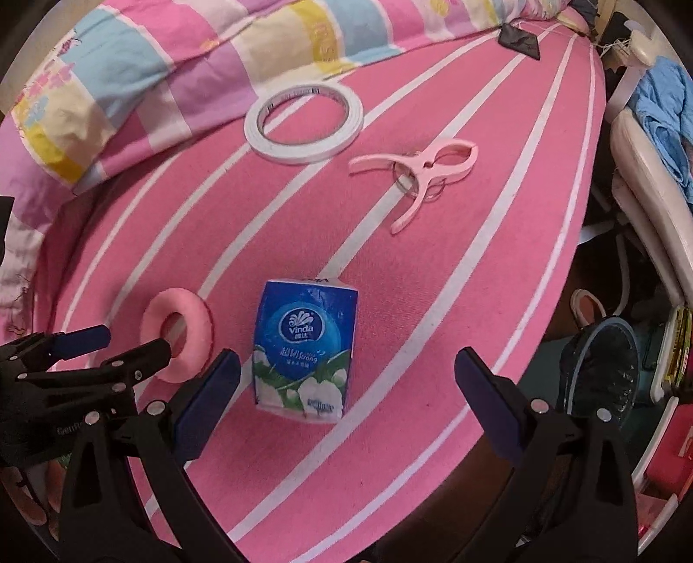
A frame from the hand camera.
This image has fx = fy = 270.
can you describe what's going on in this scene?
black gripper arms reach in over a pink cloth with white stripes, where a blue vinda pack, a pink clip, a pink ring and a white roll are spread out. a colorful patchwork-style quilt is bunched up along the top left, and there's some clutter off to the right.

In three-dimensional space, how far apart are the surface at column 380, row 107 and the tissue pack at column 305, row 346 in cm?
20.7 cm.

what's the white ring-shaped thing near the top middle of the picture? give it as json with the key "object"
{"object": "roll of tape"}

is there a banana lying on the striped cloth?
no, there's no banana

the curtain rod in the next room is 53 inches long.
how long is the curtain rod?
53 inches

